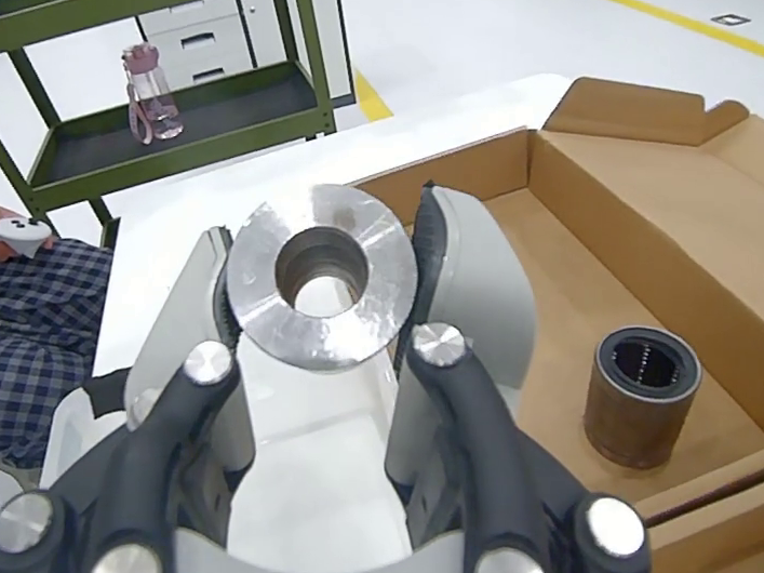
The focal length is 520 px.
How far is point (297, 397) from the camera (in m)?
0.366
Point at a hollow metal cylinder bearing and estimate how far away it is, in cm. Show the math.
Position in the image: (343, 234)
Endpoints: (232, 310), (411, 250)
Span in pixels = √((411 - 232)² + (310 - 250)²) = 189 px
True span ≈ 3.9 cm
Depth = focal length · true span / span in pixels = 520 · 3.9 / 189 = 10.7 cm
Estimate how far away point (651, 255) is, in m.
0.357
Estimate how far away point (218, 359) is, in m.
0.089
